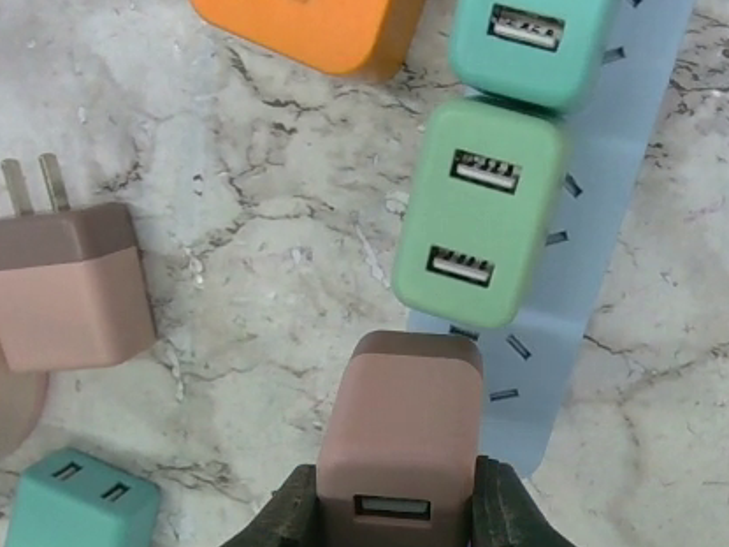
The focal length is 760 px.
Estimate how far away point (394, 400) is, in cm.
13.4
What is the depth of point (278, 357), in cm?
23.8
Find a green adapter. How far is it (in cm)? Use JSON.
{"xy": [534, 11], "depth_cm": 12.6}
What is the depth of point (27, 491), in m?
0.243
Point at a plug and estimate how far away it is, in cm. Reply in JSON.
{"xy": [58, 269], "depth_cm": 21.2}
